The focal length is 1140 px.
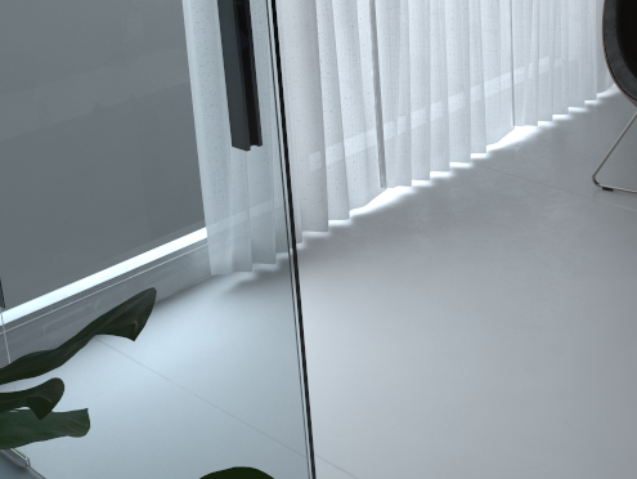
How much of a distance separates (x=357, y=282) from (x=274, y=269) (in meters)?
1.43

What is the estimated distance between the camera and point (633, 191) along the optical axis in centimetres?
318

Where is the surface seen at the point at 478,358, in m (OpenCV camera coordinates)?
(0.35, 0.25, 2.50)

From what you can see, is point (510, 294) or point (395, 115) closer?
point (510, 294)

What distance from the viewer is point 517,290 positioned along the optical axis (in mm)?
2755

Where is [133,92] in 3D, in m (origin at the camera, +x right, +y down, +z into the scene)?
(-0.20, -0.16, 1.22)

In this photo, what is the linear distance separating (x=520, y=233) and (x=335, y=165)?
1.75 feet

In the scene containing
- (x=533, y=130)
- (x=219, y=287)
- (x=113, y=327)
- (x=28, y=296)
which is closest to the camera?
(x=113, y=327)

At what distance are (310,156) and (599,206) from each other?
0.82m

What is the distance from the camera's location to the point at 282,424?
5.01 feet

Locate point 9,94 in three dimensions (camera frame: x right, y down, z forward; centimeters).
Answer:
(-30, -14, 113)

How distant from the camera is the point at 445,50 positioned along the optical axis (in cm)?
326

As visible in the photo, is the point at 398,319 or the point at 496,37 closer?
the point at 398,319

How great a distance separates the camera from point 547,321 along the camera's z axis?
261cm

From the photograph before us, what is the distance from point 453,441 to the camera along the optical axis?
7.39 ft

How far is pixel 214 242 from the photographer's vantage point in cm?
136

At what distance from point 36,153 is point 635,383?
1567mm

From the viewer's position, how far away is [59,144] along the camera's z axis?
1.18 metres

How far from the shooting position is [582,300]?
2683 mm

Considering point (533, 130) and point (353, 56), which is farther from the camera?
point (533, 130)

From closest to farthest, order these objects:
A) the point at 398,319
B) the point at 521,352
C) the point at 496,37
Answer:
1. the point at 521,352
2. the point at 398,319
3. the point at 496,37

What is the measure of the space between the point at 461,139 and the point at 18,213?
2.40 metres

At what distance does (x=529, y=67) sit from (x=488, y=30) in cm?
28
